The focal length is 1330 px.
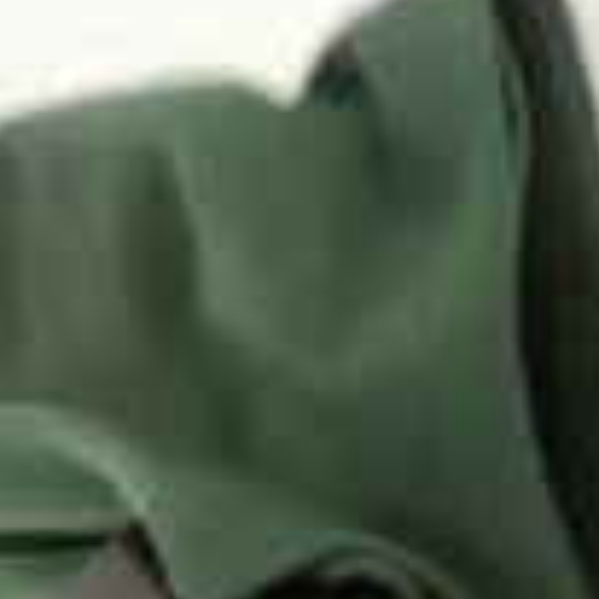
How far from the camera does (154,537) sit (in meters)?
0.176

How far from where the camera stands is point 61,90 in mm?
257

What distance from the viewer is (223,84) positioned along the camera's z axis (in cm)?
22.4

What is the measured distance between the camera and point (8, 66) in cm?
26.5
